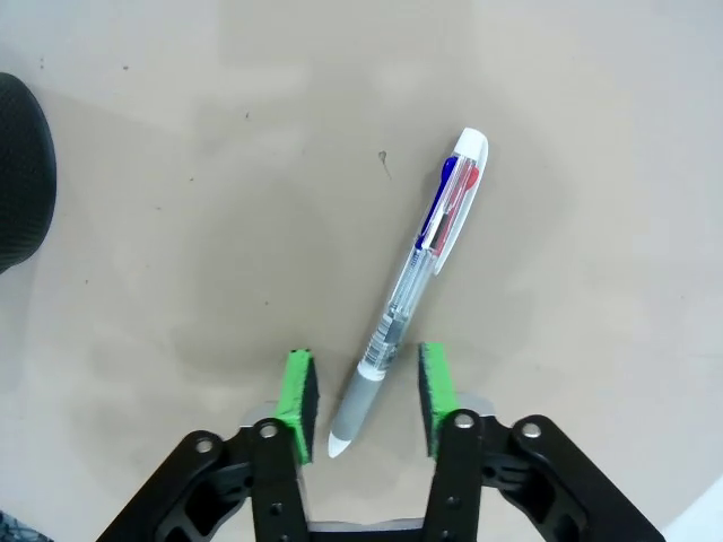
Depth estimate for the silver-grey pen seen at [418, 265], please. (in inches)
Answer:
5.3
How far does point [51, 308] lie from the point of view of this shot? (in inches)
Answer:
5.3
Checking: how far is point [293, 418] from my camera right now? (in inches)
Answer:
4.3
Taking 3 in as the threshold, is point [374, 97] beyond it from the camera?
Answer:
Yes.
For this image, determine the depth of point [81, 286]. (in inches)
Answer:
5.2
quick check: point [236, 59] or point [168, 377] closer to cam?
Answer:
point [236, 59]
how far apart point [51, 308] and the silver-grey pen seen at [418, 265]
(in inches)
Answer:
5.8
